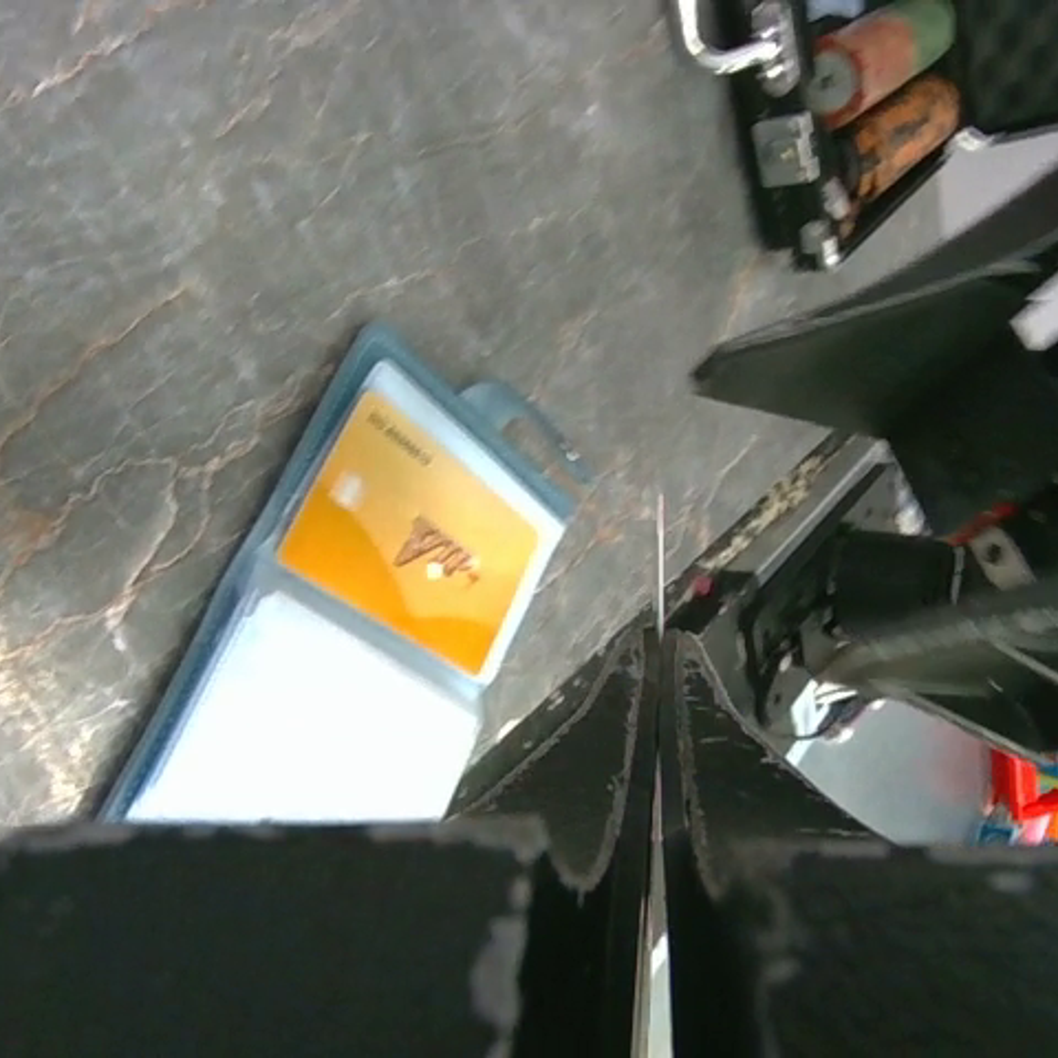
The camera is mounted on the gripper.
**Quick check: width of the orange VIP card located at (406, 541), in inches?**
about 2.1 in

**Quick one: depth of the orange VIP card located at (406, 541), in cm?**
about 27.8 cm

